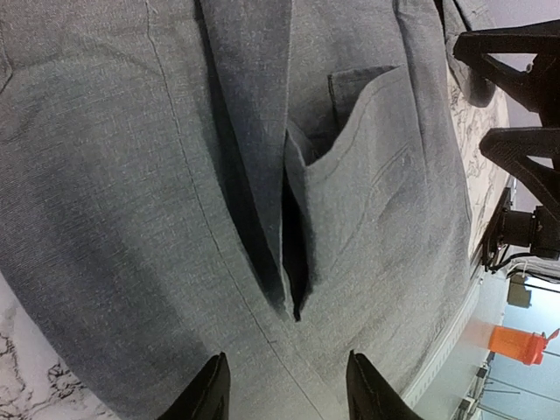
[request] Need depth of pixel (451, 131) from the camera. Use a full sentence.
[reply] Pixel (451, 131) has a depth from the camera of 25 cm.
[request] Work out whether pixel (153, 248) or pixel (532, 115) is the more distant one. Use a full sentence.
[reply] Between pixel (153, 248) and pixel (532, 115), the more distant from the lens is pixel (532, 115).
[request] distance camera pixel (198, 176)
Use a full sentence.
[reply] Pixel (198, 176) is at a depth of 11 cm.
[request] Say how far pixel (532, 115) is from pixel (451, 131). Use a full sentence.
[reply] The real-world distance between pixel (532, 115) and pixel (451, 131) is approximately 40 cm.
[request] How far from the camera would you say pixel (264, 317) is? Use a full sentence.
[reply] The distance between the lens and pixel (264, 317) is 13 cm.
